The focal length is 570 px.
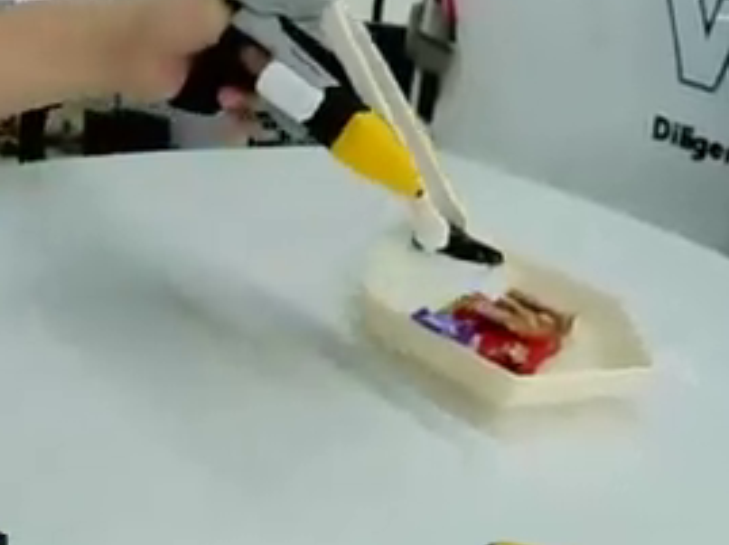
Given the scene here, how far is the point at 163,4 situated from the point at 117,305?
0.627 ft

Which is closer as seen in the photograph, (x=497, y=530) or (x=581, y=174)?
(x=497, y=530)

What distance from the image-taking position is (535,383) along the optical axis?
29.5cm

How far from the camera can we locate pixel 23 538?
0.537ft

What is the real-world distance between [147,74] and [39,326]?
16.5cm

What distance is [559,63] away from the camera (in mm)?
2468

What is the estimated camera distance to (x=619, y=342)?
0.378 m

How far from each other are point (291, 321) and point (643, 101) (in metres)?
2.517

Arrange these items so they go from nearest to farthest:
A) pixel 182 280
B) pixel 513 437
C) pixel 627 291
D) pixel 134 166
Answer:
1. pixel 513 437
2. pixel 182 280
3. pixel 627 291
4. pixel 134 166

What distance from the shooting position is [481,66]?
2.687 m

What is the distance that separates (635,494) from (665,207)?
8.226 feet

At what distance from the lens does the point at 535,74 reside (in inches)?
99.94

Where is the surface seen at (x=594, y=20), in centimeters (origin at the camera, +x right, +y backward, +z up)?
(112.0, -233.4, 113.3)

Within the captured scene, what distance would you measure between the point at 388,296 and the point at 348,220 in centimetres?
21.7

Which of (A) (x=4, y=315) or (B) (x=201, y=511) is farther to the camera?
(A) (x=4, y=315)

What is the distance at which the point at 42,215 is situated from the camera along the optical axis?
476mm

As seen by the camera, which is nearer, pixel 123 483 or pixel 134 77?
pixel 123 483

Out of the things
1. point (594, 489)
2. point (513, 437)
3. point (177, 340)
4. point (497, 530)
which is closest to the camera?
point (497, 530)

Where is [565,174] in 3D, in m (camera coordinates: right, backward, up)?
(0.963, -2.585, 0.451)

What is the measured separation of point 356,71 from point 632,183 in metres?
2.518

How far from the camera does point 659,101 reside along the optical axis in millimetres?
2304

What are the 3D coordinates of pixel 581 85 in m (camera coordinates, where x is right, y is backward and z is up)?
(1.041, -2.447, 0.846)

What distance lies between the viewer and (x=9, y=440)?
0.208 meters
